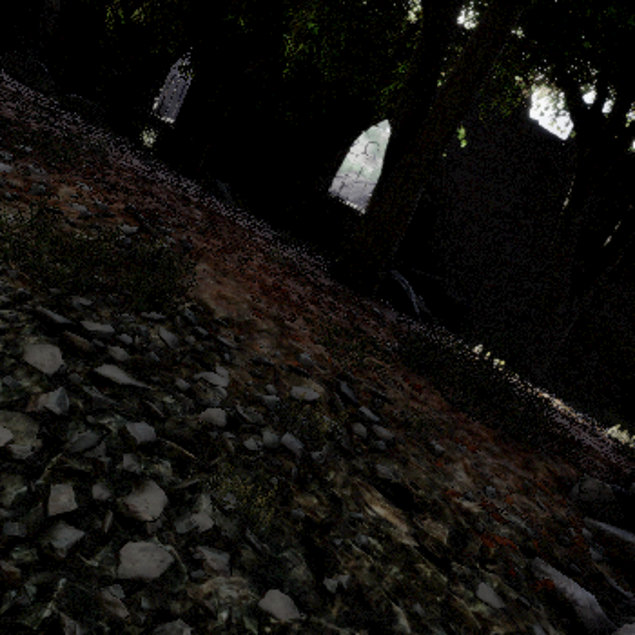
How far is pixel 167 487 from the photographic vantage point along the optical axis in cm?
230

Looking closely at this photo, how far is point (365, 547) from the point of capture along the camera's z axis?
2.58 m

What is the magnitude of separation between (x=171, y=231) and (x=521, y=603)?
3726mm

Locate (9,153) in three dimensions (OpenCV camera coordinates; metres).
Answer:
(-2.73, -1.43, 5.00)

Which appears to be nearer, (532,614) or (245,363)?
(532,614)

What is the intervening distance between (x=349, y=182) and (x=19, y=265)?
61381mm

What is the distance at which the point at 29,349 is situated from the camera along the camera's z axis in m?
2.66

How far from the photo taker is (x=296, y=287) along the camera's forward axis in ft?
17.3

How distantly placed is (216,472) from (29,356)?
1.07 metres

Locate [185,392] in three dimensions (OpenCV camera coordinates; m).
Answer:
(-0.70, 0.41, 2.98)

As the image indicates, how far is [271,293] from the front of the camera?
15.4 ft

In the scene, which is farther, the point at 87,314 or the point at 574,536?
the point at 574,536

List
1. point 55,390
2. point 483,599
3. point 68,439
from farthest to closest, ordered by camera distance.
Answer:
point 483,599, point 55,390, point 68,439

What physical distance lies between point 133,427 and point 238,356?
3.99 ft

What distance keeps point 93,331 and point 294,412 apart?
1.22 m

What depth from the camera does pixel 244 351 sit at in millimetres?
3707

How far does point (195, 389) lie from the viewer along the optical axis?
306 centimetres

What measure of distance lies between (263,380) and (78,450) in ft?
4.74

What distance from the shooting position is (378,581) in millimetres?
2425

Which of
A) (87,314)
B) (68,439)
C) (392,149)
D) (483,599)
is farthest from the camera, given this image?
(392,149)

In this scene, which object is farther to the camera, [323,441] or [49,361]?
[323,441]

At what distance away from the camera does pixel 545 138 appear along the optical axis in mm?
17044

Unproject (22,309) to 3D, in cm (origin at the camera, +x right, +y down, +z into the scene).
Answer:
(-157, -4, 294)
